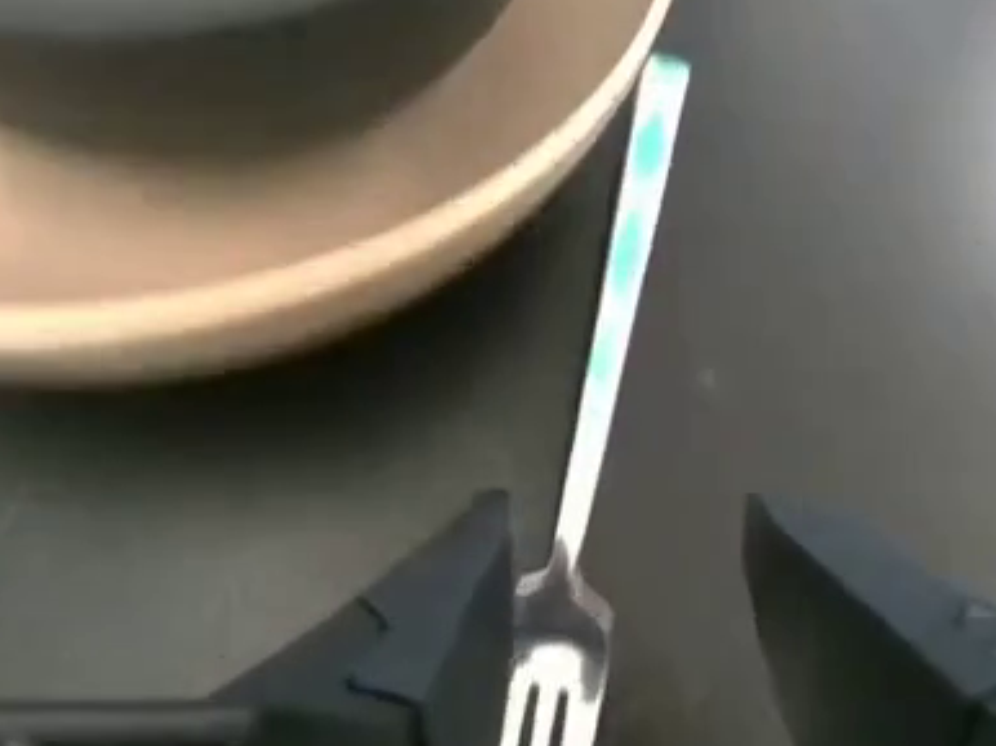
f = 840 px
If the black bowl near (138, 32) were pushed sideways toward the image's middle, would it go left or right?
right
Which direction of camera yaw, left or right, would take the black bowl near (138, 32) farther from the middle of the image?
right
